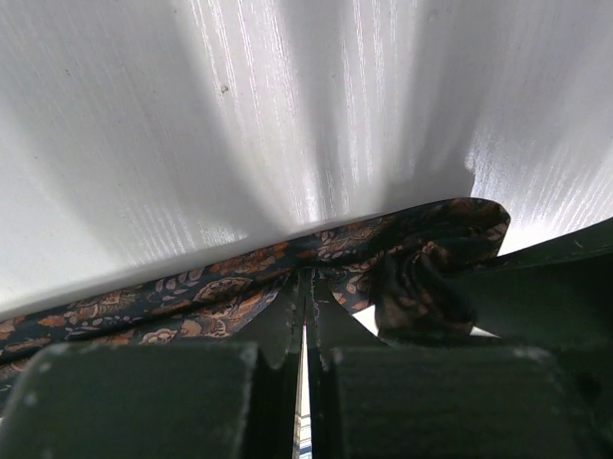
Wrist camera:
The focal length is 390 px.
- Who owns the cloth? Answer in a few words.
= Can't tell from the photo.
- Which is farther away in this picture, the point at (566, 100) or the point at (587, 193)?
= point at (587, 193)
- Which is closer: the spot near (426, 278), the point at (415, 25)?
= point at (415, 25)
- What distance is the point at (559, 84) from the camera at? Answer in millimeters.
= 118
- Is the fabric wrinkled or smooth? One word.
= Wrinkled
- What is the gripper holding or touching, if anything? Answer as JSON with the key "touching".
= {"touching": "dark floral cloth"}
